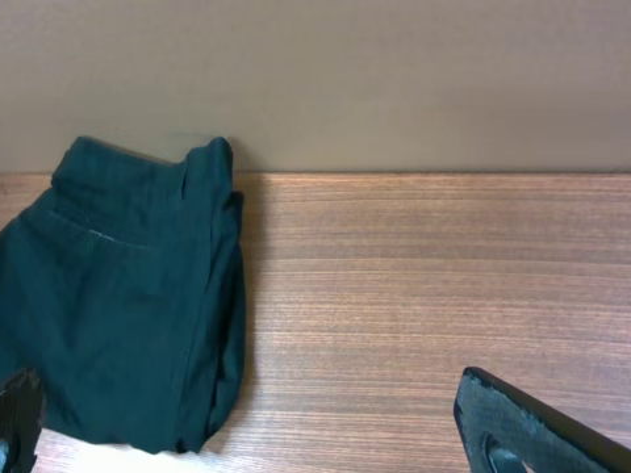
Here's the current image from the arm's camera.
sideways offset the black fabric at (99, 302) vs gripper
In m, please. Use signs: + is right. -0.144
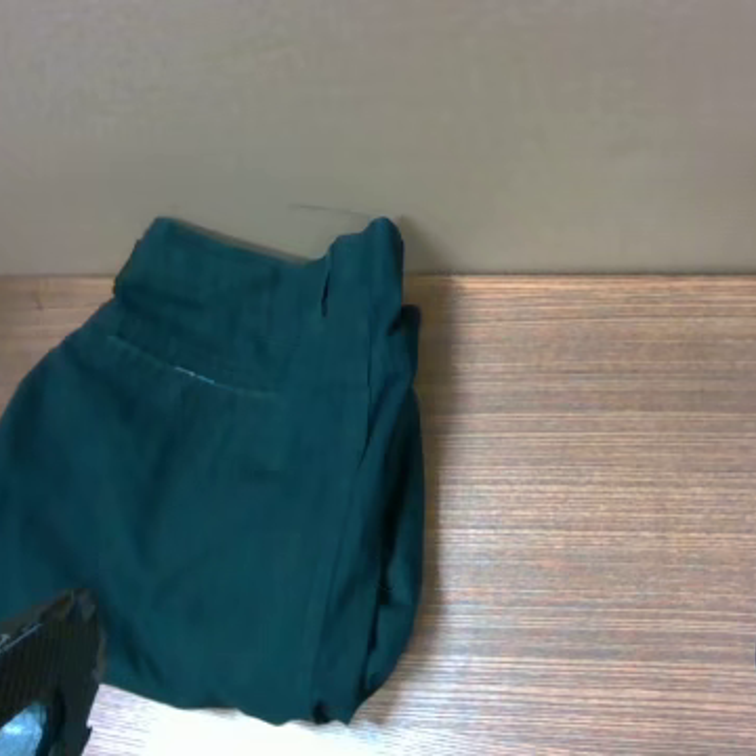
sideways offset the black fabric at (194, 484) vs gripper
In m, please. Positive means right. -0.141
